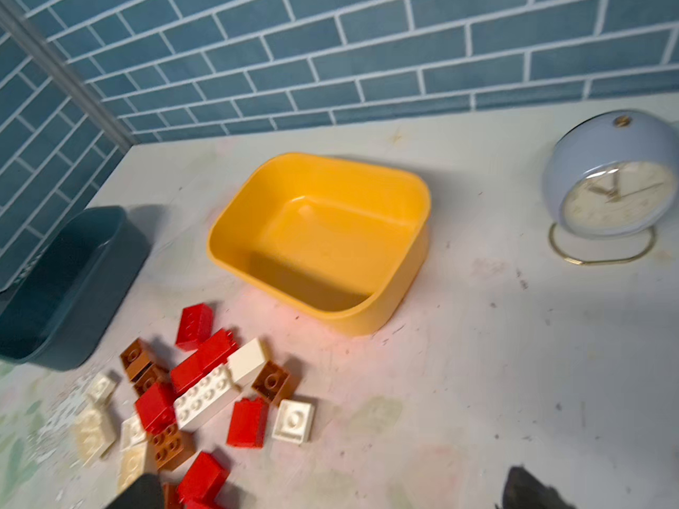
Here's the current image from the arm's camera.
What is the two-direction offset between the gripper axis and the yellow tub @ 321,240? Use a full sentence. Aligning the claw with the yellow tub @ 321,240 in the gripper frame takes 2 millimetres left and 71 millimetres down.
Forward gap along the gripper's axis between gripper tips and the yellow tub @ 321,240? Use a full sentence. In the pointing direction, the distance still to close between the jaws and the yellow tub @ 321,240 is 361 millimetres.
